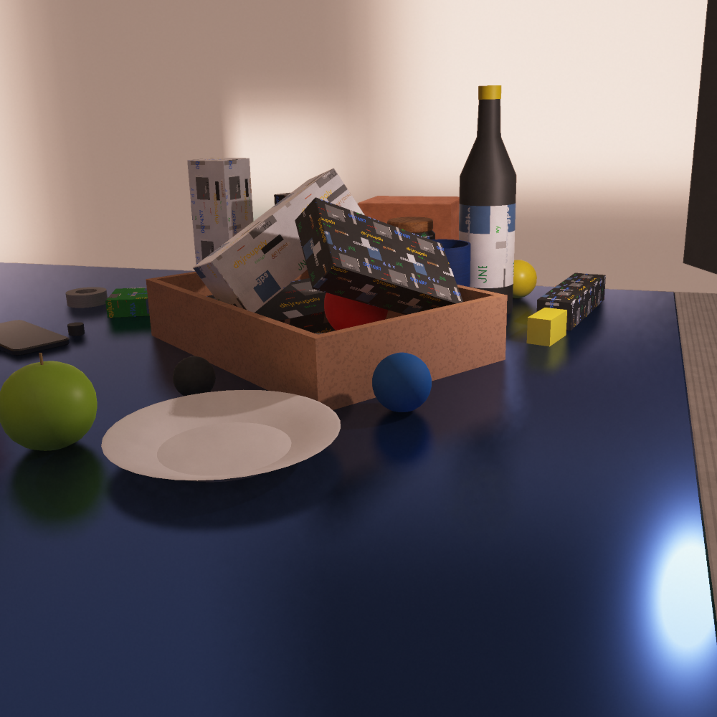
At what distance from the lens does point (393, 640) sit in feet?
1.472

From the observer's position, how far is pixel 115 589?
50.4 cm

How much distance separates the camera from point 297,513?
593 millimetres

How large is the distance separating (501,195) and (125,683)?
815 mm

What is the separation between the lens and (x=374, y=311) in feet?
2.942

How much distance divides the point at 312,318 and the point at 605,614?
0.608m

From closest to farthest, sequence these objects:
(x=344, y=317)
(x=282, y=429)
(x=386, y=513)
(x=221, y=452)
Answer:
(x=386, y=513)
(x=221, y=452)
(x=282, y=429)
(x=344, y=317)

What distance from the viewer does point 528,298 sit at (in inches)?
47.86

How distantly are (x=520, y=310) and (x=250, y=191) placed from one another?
52.3 centimetres

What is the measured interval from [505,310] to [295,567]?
1.571 feet

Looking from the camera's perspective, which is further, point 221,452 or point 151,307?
point 151,307

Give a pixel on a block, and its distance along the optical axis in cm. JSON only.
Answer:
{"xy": [546, 326], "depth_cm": 97.2}

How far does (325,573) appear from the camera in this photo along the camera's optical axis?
20.25 inches

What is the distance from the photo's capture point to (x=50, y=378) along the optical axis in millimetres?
685

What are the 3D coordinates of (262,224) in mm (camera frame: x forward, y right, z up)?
(906, -106, 148)

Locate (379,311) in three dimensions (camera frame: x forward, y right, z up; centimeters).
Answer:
(90.1, 2.3, 5.2)

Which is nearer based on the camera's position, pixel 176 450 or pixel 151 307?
pixel 176 450

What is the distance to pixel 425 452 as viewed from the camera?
2.260 feet

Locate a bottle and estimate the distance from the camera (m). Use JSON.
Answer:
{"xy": [489, 201], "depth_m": 1.073}
